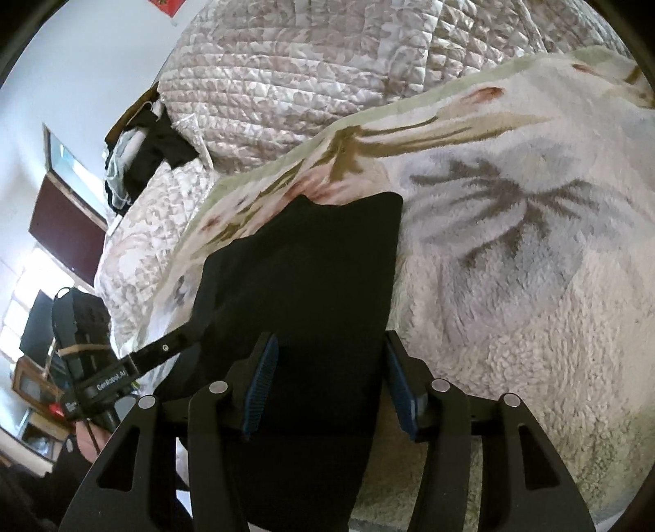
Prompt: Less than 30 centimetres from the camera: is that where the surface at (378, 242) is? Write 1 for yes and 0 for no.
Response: 1

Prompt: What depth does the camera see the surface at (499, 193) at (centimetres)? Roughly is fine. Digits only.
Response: 13

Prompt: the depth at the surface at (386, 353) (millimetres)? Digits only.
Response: 104

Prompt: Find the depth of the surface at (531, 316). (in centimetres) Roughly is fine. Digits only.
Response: 8

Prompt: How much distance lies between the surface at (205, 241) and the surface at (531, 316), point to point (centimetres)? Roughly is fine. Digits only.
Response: 46

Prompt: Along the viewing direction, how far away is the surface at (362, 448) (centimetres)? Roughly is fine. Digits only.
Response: 9

